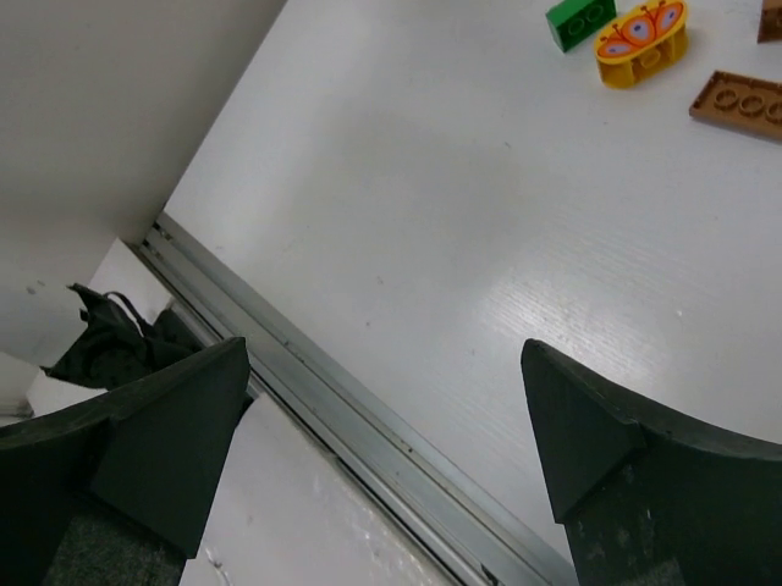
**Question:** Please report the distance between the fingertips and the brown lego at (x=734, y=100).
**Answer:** Approx. 31.3 centimeters

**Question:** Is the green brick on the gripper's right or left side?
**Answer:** Right

